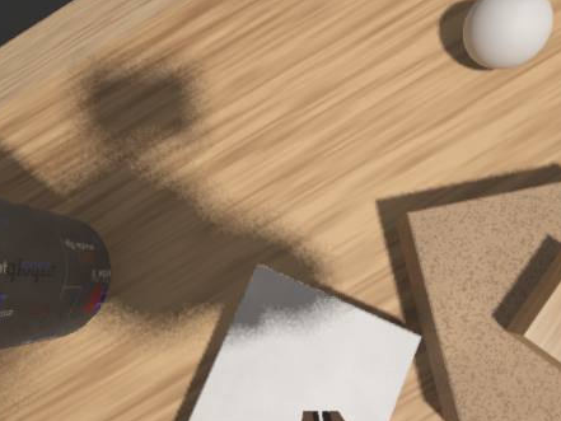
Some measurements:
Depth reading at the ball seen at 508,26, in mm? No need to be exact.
200 mm
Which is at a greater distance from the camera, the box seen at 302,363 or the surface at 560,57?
the surface at 560,57
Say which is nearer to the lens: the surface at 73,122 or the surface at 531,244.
the surface at 531,244
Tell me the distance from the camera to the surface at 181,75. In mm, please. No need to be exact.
250 mm
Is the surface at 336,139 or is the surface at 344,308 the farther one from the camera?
the surface at 336,139
